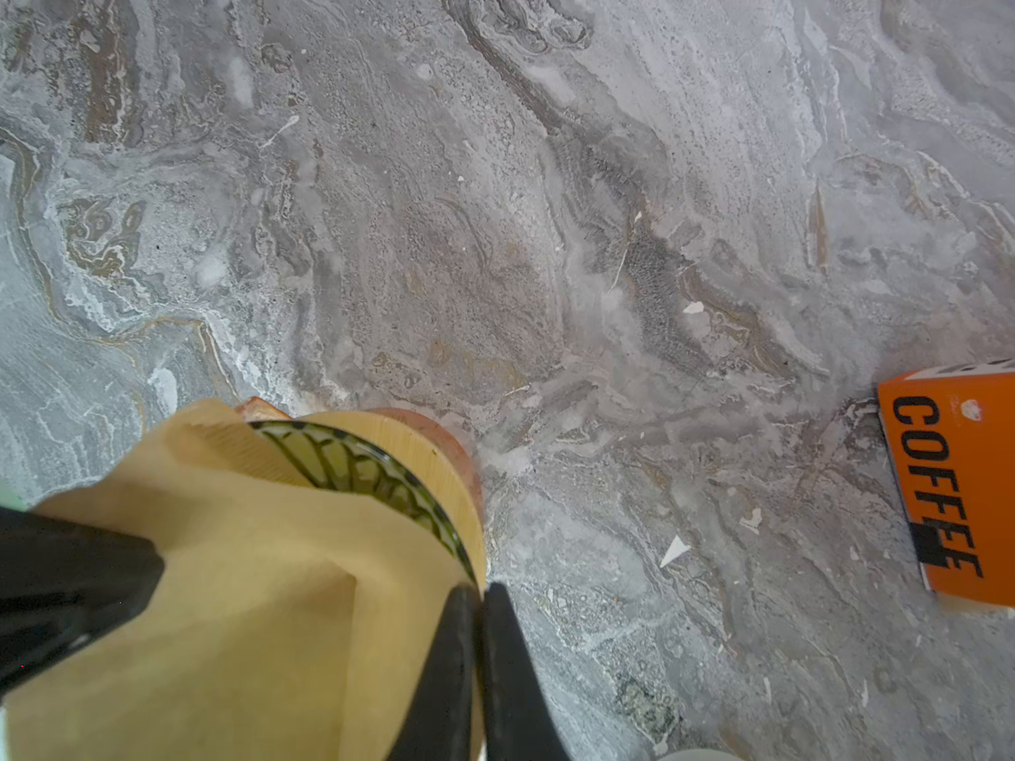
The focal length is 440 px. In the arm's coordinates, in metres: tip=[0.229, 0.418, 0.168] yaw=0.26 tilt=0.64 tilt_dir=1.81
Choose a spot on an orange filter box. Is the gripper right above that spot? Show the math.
Orange filter box: at (984, 468)
Where the gripper would land: (471, 610)
Gap right in the picture ~ 0.254 m
Gap up in the picture ~ 0.019 m
Picture right, in the arm's axes = (cos(yaw), sin(yaw)) = (cos(0.26), sin(0.26)) = (0.966, 0.257)
Picture up, in the arm's axes = (-sin(yaw), cos(yaw)) = (-0.257, 0.966)
Move = gap right * picture right + gap up * picture up = 0.254 * (0.966, 0.257) + 0.019 * (-0.257, 0.966) = (0.240, 0.084) m
Target = tip + move = (0.229, 0.418) + (0.240, 0.084) = (0.469, 0.502) m
Distance to move = sqrt(0.240**2 + 0.084**2) = 0.254 m
Lined up (within 0.02 m)? 0.254 >= 0.02, so no
